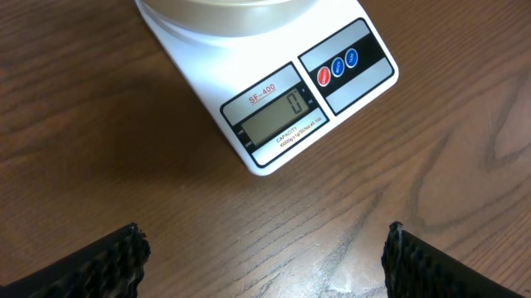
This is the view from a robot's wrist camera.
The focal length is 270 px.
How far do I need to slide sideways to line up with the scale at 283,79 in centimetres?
1.2 centimetres right
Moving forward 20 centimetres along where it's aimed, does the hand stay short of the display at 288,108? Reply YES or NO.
NO
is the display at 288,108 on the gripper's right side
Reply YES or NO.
YES
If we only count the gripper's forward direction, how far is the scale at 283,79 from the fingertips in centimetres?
13.6 centimetres
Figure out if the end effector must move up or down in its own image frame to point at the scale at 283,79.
up
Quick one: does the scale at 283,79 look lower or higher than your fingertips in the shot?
higher
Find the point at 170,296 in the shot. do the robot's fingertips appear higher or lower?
higher
